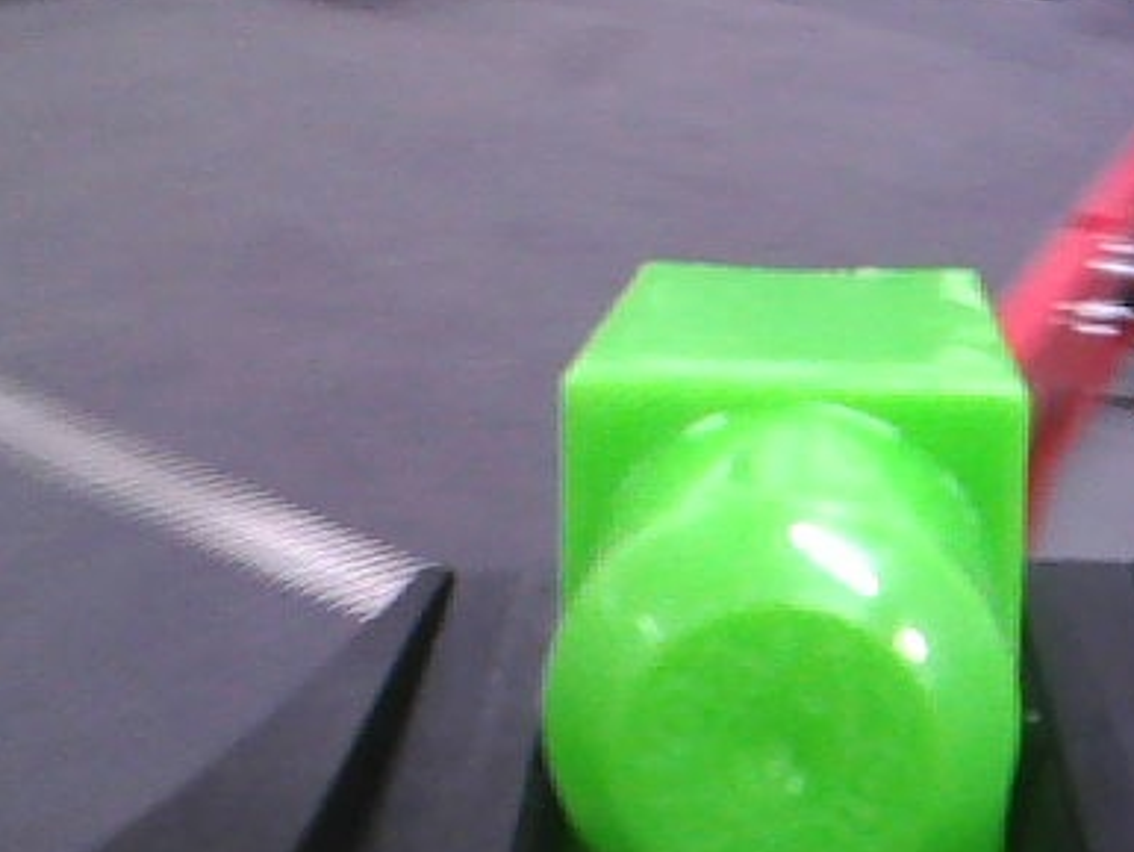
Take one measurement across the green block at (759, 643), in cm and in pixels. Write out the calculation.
Physical size ≈ 3.0 cm
Endpoints: (553, 638), (1022, 651)
Size in the image = √((1022 − 553)² + (651 − 638)²) = 469 px
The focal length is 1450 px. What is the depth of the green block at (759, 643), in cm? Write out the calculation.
Depth = focal length × physical size / size in the image = 1450 × 3.0 / 469 = 9.3 cm
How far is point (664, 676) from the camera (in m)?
0.083
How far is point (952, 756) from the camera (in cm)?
8.6
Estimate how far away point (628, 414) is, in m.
0.100
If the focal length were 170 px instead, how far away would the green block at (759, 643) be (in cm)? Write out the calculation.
Depth = focal length × physical size / size in the image = 170 × 3.0 / 469 = 1.1 cm
